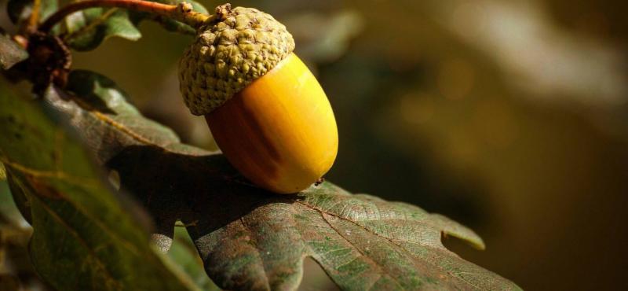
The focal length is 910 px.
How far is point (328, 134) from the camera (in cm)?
13.8
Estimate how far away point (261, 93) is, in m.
0.14
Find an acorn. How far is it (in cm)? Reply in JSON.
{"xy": [259, 100], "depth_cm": 13.5}
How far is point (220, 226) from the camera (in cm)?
13.2
